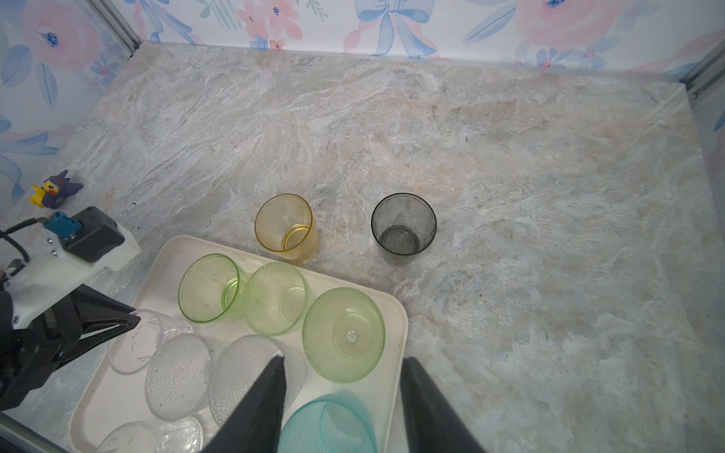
How much farther forward along the approach axis is the tray at <111, 404> than the fingertips (inches)?
5.4 inches more.
Quick one: lateral offset from the jaws to the tray at <111, 404> (inches)?
It comes to 11.7 inches left.
As viewed from the wrist camera, by how much is the tray at <111, 404> above or below the gripper's line (inches)?
A correction of 10.1 inches down.
